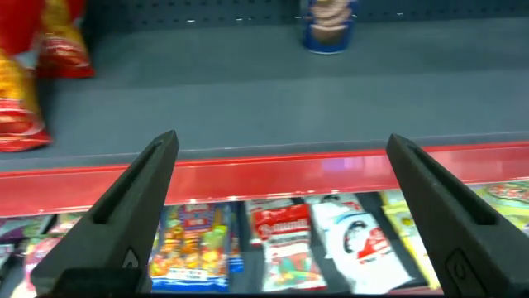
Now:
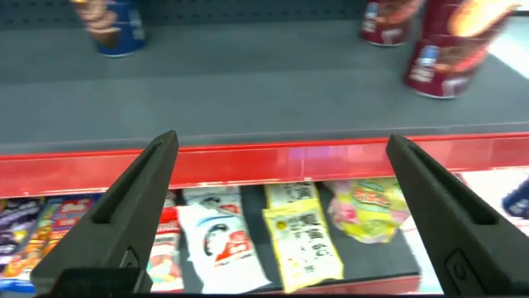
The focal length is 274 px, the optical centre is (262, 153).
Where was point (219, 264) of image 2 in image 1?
[364, 261]
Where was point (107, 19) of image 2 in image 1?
[341, 16]
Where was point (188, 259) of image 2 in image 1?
[326, 257]
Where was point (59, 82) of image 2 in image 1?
[298, 78]
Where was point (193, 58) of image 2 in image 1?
[403, 55]
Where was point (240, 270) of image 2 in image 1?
[385, 266]
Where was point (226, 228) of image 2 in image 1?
[364, 224]
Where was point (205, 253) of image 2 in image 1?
[345, 250]
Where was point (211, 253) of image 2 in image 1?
[351, 250]
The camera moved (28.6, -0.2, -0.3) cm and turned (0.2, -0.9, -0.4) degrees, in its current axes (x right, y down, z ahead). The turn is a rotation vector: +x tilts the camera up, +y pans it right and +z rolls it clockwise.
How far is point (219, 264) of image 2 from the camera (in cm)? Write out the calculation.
In image 1: (364, 261)
Lens distortion: small
With the camera's turn undone = (364, 261) rotated by (-0.2, 0.9, 0.4) degrees = (368, 263)
Parallax in x = 368 - 219 = 149 px
Pixels from centre = 368 - 262 = 106 px
Depth = (focal length * move right - pixels from centre * move ahead) / parallax = (274 * 28.6 - 106 * (-0.3)) / 149 = (7836.4 - (-31.8)) / 149 = 7868.2 / 149 = 52.8 cm
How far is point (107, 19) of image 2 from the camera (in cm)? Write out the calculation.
In image 1: (341, 16)
Lens distortion: small
With the camera's turn undone = (341, 16) rotated by (-0.2, 0.9, 0.4) degrees = (346, 17)
Parallax in x = 346 - 107 = 239 px
Pixels from centre = 346 - 262 = 84 px
Depth = (focal length * move right - pixels from centre * move ahead) / parallax = (274 * 28.6 - 84 * (-0.3)) / 239 = (7836.4 - (-25.2)) / 239 = 7861.6 / 239 = 32.9 cm
